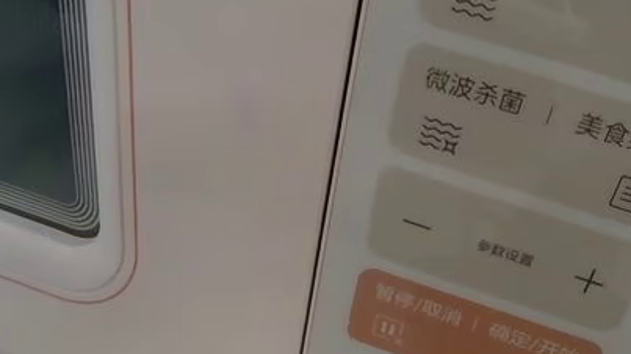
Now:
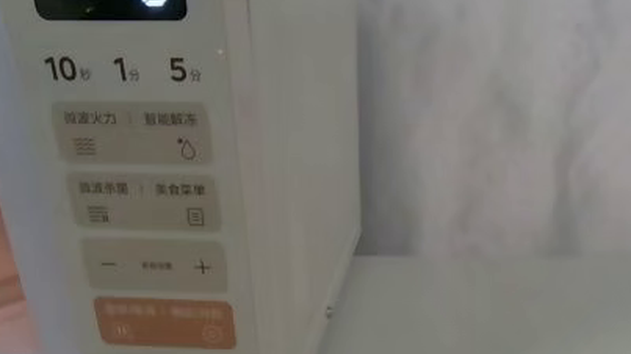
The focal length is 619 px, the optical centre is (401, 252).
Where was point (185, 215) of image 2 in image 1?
[611, 186]
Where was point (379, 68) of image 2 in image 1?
out of view
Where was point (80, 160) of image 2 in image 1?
[453, 24]
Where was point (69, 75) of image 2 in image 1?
out of view
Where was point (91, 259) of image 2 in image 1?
[389, 208]
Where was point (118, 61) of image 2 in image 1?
out of view
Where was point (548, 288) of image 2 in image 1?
out of view
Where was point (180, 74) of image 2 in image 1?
out of view
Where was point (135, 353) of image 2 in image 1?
out of view
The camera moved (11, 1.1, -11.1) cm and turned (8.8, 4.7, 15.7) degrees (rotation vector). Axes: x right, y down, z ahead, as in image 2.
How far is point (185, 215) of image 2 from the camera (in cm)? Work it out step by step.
Same point in image 1: (611, 186)
Lens distortion: small
Corrected for the turn = (611, 186) rotated by (-8.8, -4.7, -15.7) degrees = (542, 235)
Parallax in x = 542 − 185 = 357 px
Pixels from centre = 542 − 401 = 141 px
Depth = (focal length × move right − pixels from centre × move ahead) ÷ parallax = (619 × 11 − 141 × (-11.1)) ÷ 357 = (6809 − (-1565.1)) ÷ 357 = 8374.1 ÷ 357 = 23.5 cm
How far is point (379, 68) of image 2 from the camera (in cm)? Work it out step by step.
Same point in image 1: out of view, so can't triangulate
Estimated depth ≈ 54.9 cm
